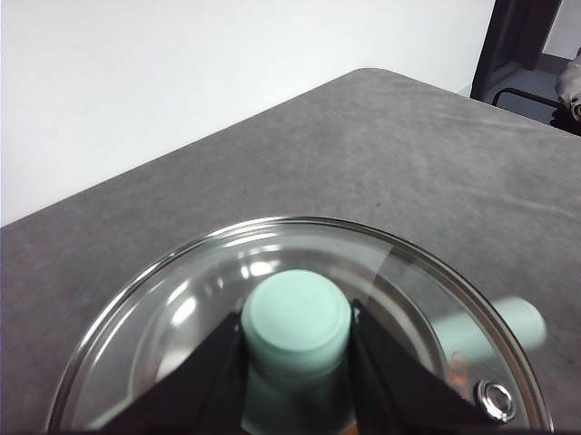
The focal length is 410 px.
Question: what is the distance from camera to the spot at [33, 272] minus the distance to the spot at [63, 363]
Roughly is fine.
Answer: around 3 inches

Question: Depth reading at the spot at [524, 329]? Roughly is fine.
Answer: around 10 inches

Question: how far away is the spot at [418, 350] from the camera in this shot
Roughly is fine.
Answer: around 7 inches

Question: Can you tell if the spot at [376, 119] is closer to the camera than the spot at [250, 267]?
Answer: no

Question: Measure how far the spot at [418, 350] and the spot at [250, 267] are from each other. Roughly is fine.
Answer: around 3 inches

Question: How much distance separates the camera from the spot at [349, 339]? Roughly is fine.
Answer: around 4 inches

